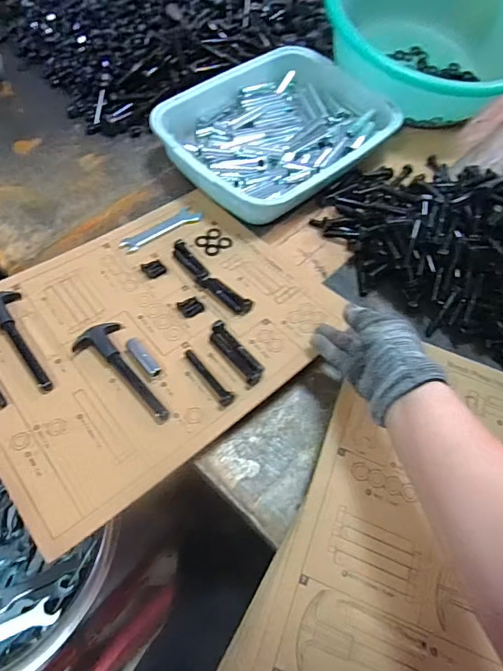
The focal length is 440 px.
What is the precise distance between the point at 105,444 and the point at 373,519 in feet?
0.83

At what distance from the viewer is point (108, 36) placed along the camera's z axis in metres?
0.72

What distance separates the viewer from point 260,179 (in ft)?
1.99

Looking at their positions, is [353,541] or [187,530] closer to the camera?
[353,541]

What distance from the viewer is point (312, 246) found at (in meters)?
0.59

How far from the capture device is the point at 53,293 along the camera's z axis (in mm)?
504

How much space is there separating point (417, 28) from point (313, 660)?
96.4cm

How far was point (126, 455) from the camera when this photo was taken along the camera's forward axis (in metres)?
0.40

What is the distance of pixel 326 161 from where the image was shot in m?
0.64

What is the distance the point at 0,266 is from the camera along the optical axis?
1.740 ft

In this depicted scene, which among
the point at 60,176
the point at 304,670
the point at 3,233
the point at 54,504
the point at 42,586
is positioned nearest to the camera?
the point at 304,670

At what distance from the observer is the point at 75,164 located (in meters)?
0.64

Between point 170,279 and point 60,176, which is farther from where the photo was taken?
point 60,176

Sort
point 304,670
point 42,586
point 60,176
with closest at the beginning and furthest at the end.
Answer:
1. point 304,670
2. point 42,586
3. point 60,176

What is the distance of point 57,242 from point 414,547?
519 millimetres

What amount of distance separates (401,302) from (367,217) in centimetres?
12.1

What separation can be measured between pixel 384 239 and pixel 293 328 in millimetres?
174

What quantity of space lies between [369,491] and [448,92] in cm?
61.5

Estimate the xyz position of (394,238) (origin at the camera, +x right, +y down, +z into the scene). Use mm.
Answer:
(171, -115, 541)

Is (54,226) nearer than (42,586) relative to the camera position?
No

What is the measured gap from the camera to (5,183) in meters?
0.61

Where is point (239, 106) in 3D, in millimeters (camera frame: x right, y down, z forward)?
(-20, -354, 701)

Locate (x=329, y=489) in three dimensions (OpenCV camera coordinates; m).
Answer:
(0.070, 0.140, 0.397)
